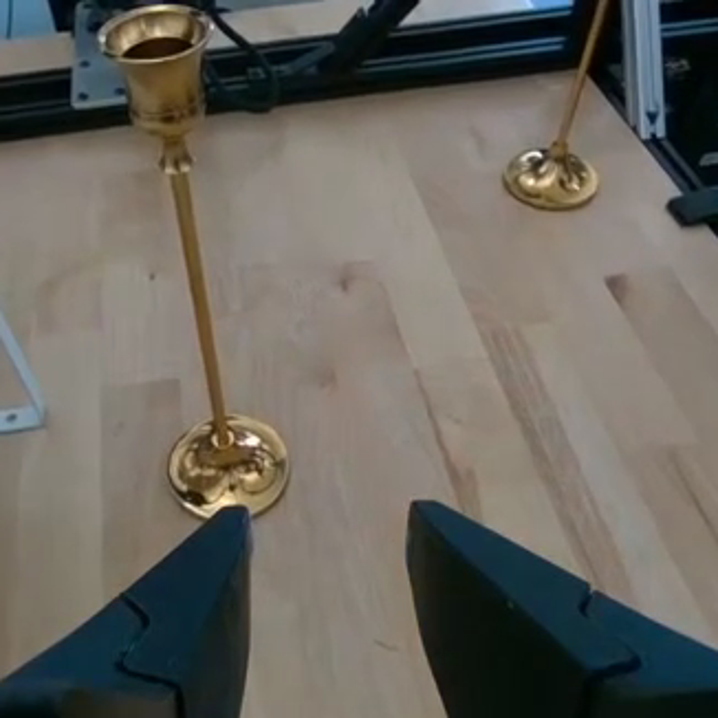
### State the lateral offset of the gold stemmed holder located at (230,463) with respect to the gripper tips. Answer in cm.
2.5 cm to the left.

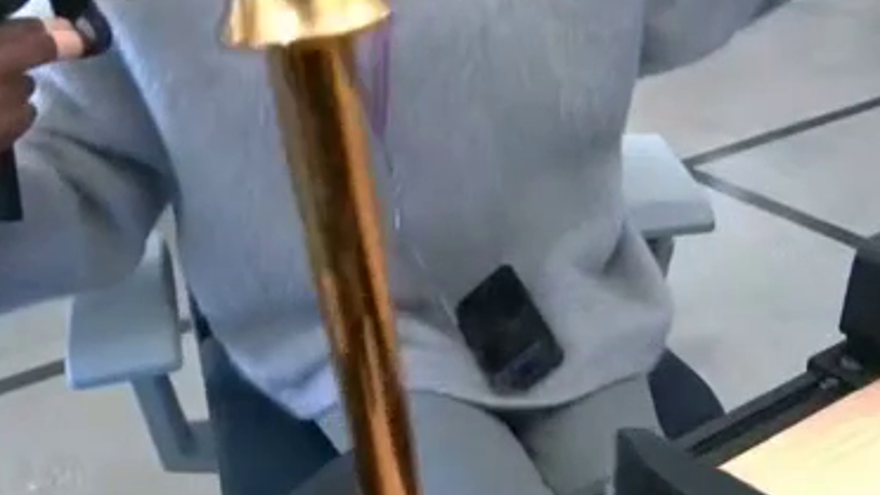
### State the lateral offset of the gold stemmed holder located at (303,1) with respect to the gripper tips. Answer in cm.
2.0 cm to the left.

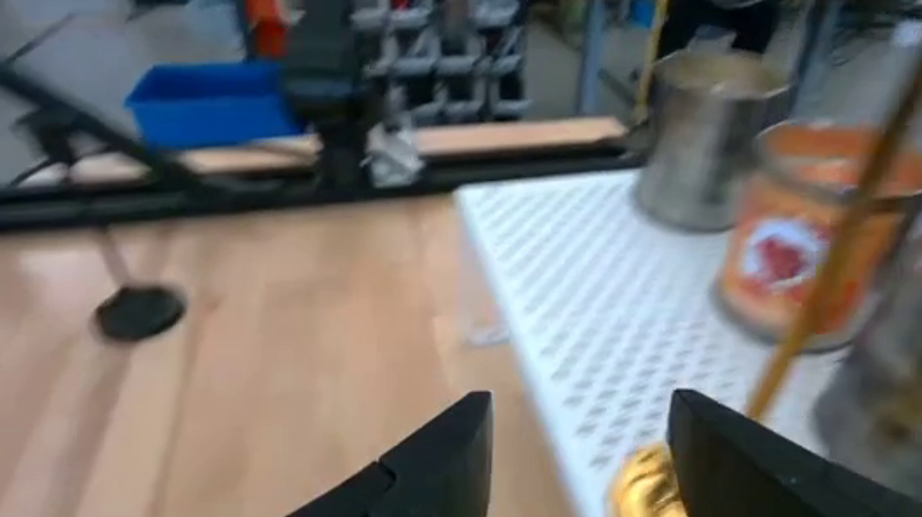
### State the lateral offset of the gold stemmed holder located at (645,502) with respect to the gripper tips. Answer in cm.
3.2 cm to the right.

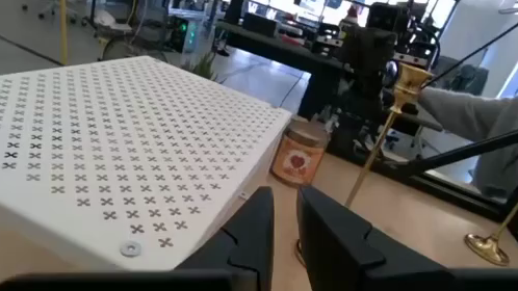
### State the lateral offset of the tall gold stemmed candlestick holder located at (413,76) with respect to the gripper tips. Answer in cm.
13.7 cm to the right.

